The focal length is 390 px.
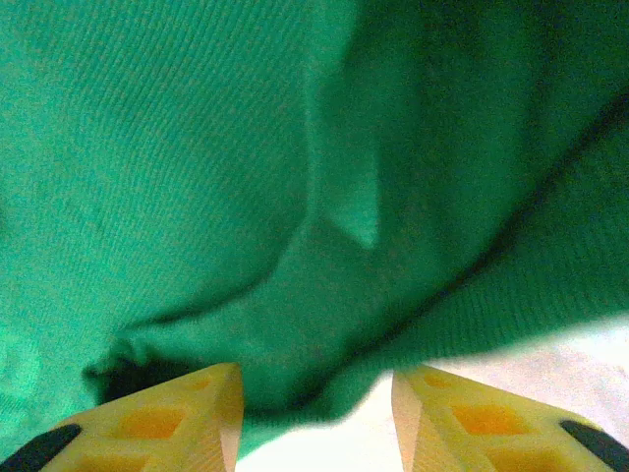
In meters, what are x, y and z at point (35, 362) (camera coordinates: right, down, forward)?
(-0.118, 0.054, 0.165)

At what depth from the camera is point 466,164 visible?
0.08 m

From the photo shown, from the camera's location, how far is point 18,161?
10.4 centimetres

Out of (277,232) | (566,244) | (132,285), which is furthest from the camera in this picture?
(132,285)

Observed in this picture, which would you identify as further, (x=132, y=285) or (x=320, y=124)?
(x=132, y=285)

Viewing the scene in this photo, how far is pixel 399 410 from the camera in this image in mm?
85

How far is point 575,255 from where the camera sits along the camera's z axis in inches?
2.76

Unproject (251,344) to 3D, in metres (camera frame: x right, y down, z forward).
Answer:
(-0.017, 0.031, 0.112)

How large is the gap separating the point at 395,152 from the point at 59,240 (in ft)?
0.33

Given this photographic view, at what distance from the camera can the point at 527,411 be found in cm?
6.5

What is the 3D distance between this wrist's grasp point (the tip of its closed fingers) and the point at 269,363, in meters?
0.03

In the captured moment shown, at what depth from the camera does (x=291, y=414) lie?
0.398ft

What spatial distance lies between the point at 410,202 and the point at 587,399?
69 mm

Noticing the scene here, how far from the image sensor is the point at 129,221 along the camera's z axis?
0.10 m

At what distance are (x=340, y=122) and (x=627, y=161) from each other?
5.0 cm

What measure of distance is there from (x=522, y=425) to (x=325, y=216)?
5.4 centimetres

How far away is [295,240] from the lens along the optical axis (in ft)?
0.31

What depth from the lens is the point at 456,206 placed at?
3.17 inches

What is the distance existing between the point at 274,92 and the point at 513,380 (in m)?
0.09

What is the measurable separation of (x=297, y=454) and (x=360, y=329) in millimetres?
86

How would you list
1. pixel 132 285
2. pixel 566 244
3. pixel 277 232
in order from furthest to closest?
pixel 132 285, pixel 277 232, pixel 566 244

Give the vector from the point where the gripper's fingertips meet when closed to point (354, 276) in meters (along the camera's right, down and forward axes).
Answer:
(0.009, -0.026, 0.001)

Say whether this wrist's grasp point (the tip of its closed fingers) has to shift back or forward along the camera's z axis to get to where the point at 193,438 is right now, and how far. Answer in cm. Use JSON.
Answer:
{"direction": "back", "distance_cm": 3.2}

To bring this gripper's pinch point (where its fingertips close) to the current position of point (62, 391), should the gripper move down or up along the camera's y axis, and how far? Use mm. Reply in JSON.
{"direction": "down", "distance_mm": 33}

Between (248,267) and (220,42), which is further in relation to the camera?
(248,267)

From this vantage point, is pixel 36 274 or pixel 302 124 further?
pixel 36 274

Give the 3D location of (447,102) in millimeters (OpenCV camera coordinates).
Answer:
(26, -25, 72)
